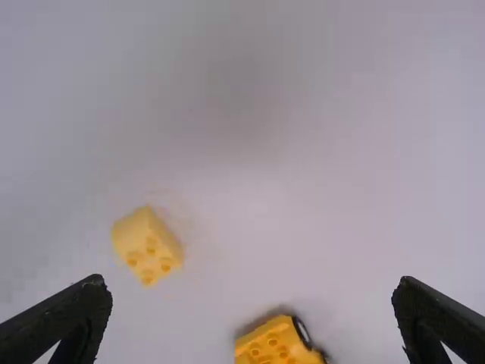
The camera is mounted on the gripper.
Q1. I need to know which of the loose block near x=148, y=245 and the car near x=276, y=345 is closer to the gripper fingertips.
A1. the loose block

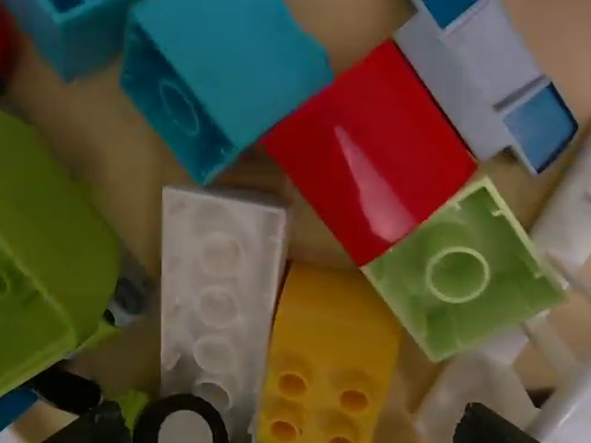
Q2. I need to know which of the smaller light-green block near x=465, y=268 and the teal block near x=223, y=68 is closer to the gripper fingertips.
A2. the smaller light-green block

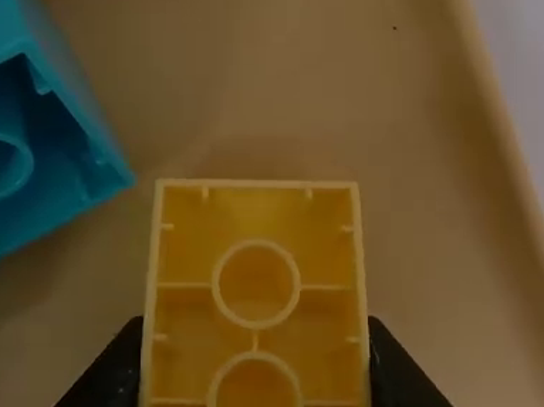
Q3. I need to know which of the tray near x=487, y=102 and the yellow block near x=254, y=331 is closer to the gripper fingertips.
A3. the yellow block

